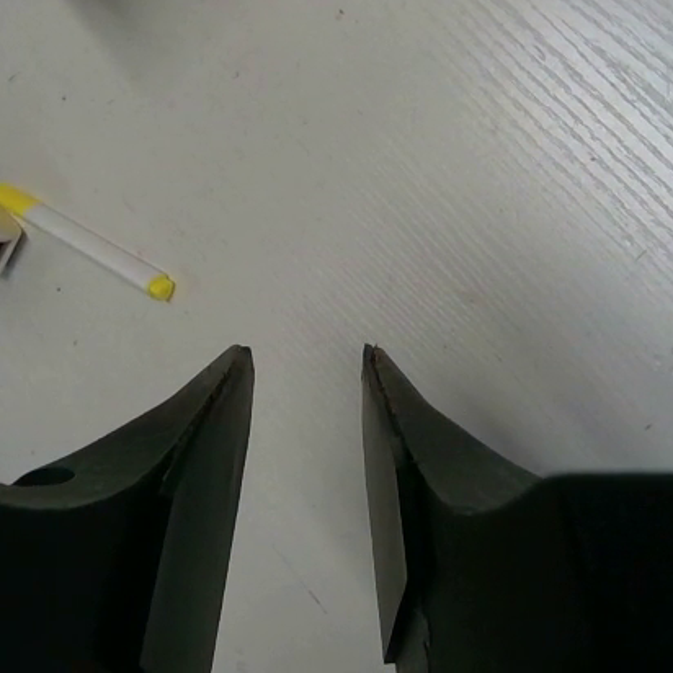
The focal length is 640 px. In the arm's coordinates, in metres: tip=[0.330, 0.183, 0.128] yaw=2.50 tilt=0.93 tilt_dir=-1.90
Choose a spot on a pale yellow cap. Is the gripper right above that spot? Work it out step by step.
Pale yellow cap: pixel (4, 195)
Spot straight below the gripper: (429, 328)
Gap right in the picture ≈ -0.231 m
Gap up in the picture ≈ 0.063 m
Picture right, in the arm's axes = (cos(yaw), sin(yaw)) = (cos(2.50), sin(2.50)) = (-0.801, 0.598)
Picture up, in the arm's axes = (-sin(yaw), cos(yaw)) = (-0.598, -0.801)
Move = gap right × picture right + gap up × picture up = -0.231 × (-0.801, 0.598) + 0.063 × (-0.598, -0.801) = (0.147, -0.189) m
Goal = tip + move = (0.330, 0.183) + (0.147, -0.189) = (0.477, -0.006) m
Distance to move = √(0.147² + (-0.189)²) = 0.239 m
Lined up (within 0.02 m)? 0.239 ≥ 0.02, so no
